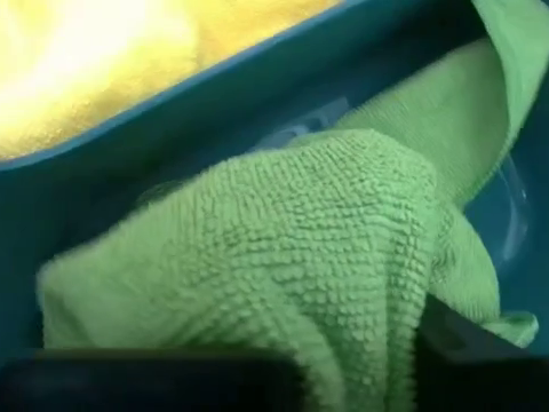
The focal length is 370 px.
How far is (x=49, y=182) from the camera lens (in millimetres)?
101

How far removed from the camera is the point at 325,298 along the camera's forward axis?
0.064 meters

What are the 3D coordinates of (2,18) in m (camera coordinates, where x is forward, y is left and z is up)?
(0.102, 0.069, 0.048)

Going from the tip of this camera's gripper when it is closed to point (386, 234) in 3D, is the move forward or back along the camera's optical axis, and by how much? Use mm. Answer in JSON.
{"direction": "back", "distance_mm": 38}

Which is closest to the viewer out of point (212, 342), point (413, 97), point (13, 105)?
point (212, 342)

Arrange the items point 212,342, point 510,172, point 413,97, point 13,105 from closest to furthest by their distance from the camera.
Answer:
1. point 212,342
2. point 13,105
3. point 413,97
4. point 510,172

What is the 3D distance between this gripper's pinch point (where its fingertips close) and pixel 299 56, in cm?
6.8

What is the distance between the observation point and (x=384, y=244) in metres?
0.069

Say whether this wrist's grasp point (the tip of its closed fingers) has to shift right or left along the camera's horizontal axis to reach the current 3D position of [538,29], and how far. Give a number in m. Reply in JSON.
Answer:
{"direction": "right", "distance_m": 0.081}

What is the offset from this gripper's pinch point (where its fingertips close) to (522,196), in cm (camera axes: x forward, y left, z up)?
(9.1, -12.0, 2.4)

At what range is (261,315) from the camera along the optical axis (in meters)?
0.063

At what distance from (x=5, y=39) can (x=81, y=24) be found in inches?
0.72

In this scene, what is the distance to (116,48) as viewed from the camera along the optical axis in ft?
0.365

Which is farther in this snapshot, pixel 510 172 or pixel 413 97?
pixel 510 172

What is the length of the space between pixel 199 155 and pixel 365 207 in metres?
0.095

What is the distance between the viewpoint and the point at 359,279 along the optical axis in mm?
65

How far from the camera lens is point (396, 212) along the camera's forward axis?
71 millimetres

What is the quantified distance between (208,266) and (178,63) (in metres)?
0.083

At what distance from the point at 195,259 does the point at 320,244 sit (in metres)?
0.022

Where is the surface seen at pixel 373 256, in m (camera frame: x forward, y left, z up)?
(0.067, -0.019, -0.010)

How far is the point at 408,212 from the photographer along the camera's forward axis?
0.072m

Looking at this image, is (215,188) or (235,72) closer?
(215,188)

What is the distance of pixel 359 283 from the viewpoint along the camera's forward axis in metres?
0.065

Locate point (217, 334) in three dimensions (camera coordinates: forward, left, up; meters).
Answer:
(0.063, 0.009, -0.022)

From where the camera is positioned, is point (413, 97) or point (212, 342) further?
point (413, 97)

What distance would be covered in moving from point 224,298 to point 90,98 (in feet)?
0.254

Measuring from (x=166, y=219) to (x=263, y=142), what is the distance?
93 mm
